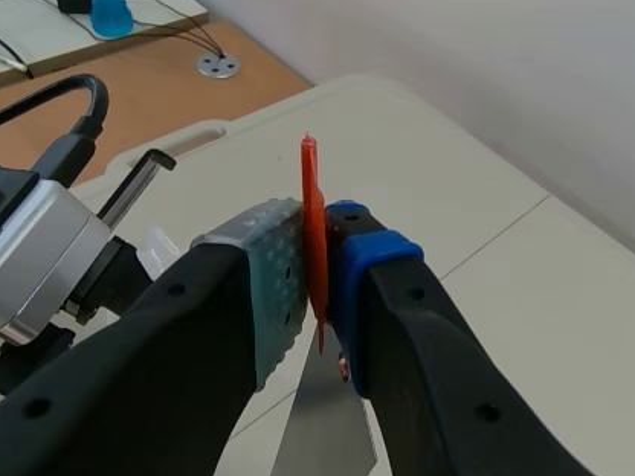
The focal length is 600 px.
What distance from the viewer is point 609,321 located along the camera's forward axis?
1.666 ft

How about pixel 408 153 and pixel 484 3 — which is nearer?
pixel 408 153

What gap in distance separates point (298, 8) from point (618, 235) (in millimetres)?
602

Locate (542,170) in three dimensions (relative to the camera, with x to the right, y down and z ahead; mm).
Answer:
(288, -87, 740)

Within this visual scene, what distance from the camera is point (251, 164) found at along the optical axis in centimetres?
59.3

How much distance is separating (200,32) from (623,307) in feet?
2.934

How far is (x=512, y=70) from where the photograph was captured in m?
0.704

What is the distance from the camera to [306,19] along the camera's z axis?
95.5cm

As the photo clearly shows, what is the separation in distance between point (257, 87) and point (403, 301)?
98.0 centimetres

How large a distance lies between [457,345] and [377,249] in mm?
30

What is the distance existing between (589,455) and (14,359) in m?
0.386

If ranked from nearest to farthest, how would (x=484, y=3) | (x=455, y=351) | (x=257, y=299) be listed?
1. (x=455, y=351)
2. (x=257, y=299)
3. (x=484, y=3)

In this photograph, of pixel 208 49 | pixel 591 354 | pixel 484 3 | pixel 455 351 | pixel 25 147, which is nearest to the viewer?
pixel 455 351

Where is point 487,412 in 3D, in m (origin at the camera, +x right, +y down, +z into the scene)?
(0.019, 0.020, 0.067)

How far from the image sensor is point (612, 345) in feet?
1.612

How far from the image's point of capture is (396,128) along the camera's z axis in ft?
2.135

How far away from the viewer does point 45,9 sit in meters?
1.086

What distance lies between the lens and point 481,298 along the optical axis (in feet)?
1.685

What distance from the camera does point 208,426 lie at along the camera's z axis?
3.69 inches

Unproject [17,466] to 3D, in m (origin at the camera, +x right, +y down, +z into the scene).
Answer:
(-0.028, 0.021, 0.060)

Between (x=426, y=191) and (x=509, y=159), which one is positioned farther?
(x=509, y=159)

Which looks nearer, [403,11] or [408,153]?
[408,153]

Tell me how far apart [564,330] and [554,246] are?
0.095 m
